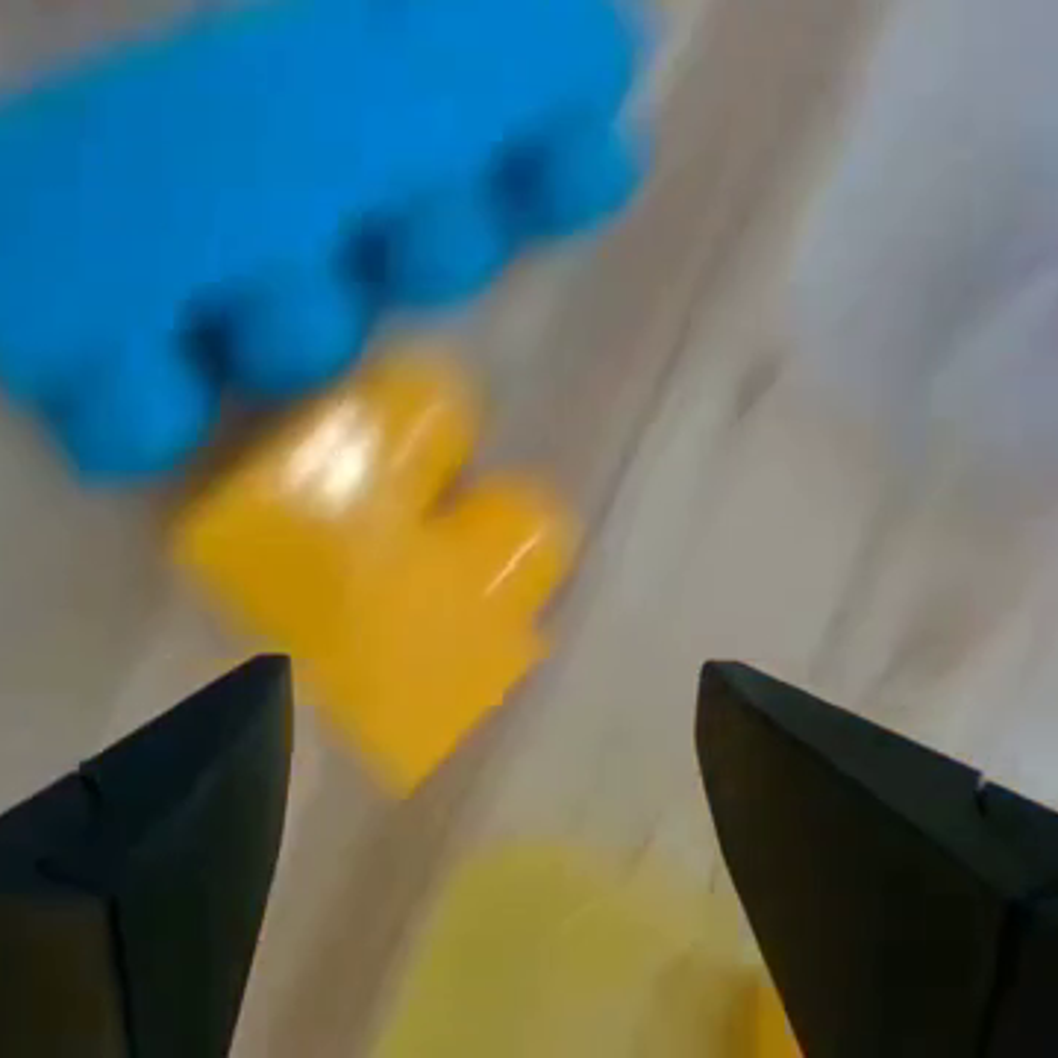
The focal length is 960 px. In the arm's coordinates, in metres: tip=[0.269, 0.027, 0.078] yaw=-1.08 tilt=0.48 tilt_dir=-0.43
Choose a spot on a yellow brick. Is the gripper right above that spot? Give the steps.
Yellow brick: at (383, 577)
Spot straight below the gripper: (334, 618)
Gap right in the image ≈ 0.009 m
Gap up in the image ≈ 0.006 m
Image right, in the arm's axes = (cos(yaw), sin(yaw)) = (cos(-1.08), sin(-1.08)) = (0.471, -0.882)
Image up, in the arm's axes = (-sin(yaw), cos(yaw)) = (0.882, 0.471)
Move = gap right * image right + gap up * image up = 0.009 * (0.471, -0.882) + 0.006 * (0.882, 0.471) = (0.010, -0.005) m
New position = tip + move = (0.269, 0.027) + (0.010, -0.005) = (0.279, 0.022) m
Length of the move = sqrt(0.010^2 + (-0.005)^2) = 0.011 m
Lined up (within 0.02 m)? 0.011 < 0.02, so yes
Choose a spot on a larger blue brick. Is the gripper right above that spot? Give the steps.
Larger blue brick: at (257, 183)
Spot straight below the gripper: (334, 618)
Gap right in the image ≈ -0.013 m
Gap up in the image ≈ 0.071 m
Image right, in the arm's axes = (cos(yaw), sin(yaw)) = (cos(-1.08), sin(-1.08)) = (0.471, -0.882)
Image up, in the arm's axes = (-sin(yaw), cos(yaw)) = (0.882, 0.471)
Move = gap right * image right + gap up * image up = -0.013 * (0.471, -0.882) + 0.071 * (0.882, 0.471) = (0.056, 0.045) m
New position = tip + move = (0.269, 0.027) + (0.056, 0.045) = (0.325, 0.072) m
Length of the move = sqrt(0.056^2 + 0.045^2) = 0.072 m
Lined up (within 0.02 m)? 0.072 >= 0.02, so no
